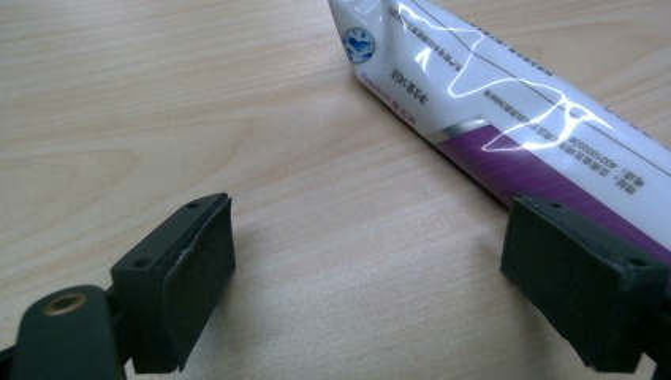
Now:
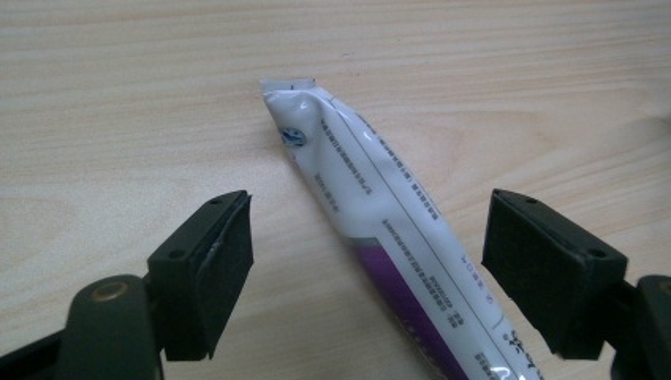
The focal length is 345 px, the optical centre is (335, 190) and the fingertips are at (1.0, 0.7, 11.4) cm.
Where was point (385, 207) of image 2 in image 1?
[483, 77]
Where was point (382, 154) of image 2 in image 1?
[464, 26]
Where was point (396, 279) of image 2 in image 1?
[518, 157]
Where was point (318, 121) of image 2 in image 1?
[386, 10]
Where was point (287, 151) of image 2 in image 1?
[356, 73]
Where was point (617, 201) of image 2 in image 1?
out of view
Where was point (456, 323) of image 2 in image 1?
[632, 186]
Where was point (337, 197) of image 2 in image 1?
[422, 85]
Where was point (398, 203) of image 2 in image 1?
[497, 68]
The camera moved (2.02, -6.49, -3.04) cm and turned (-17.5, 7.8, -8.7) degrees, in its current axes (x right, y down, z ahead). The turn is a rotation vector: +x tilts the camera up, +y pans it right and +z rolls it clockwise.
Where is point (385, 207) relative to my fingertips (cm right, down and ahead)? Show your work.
In image 1: (483, 77)
Lens distortion: small
With the camera's turn undone = (483, 77) rotated by (17.5, -7.8, 8.7) degrees = (472, -22)
Disparity in y = -22 - 207 = -229 px
Pixels from centre = -22 - 190 = -212 px
Depth = (focal length * move down - pixels from centre * move ahead) / disparity = (345 * (-6.49) - (-212) * (-3.04)) / (-229) = (-2239.05 - 644.48) / (-229) = -2883.53 / (-229) = 12.6 cm
Right of the camera = (x - centre x) * depth / focal length = (385 - 335) * 12.6 / 345 = 1.8 cm
Down from the camera = (y - centre y) * depth / focal length = (207 - 190) * 12.6 / 345 = 0.6 cm
From the fingertips = (right, down, depth) - fingertips = (1.8, 0.6, 12.6) - (1.0, 0.7, 11.4) = (0.8, -0.1, 1.2) cm
Between the fingers? maybe
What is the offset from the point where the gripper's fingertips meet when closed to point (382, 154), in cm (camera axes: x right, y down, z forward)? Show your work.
In image 1: (464, 26)
Lens distortion: small
With the camera's turn undone = (464, 26) rotated by (17.5, -7.8, 8.7) degrees = (469, -92)
Disparity in y = -92 - 154 = -246 px
Pixels from centre = -92 - 190 = -282 px
Depth = (focal length * move down - pixels from centre * move ahead) / disparity = (345 * (-6.49) - (-282) * (-3.04)) / (-246) = (-2239.05 - 857.28) / (-246) = -3096.33 / (-246) = 12.6 cm
Right of the camera = (x - centre x) * depth / focal length = (382 - 335) * 12.6 / 345 = 1.7 cm
Down from the camera = (y - centre y) * depth / focal length = (154 - 190) * 12.6 / 345 = -1.3 cm
From the fingertips = (right, down, depth) - fingertips = (1.7, -1.3, 12.6) - (1.0, 0.7, 11.4) = (0.7, -2.0, 1.2) cm
Between the fingers? no
